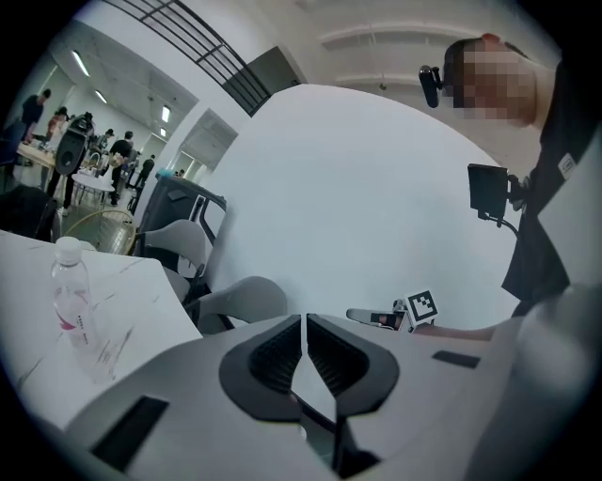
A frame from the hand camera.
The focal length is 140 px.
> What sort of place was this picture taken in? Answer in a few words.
A large indoor workspace
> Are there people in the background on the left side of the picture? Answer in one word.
Yes
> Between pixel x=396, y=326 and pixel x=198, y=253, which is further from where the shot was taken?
Pixel x=198, y=253
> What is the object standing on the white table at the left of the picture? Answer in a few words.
A clear plastic bottle
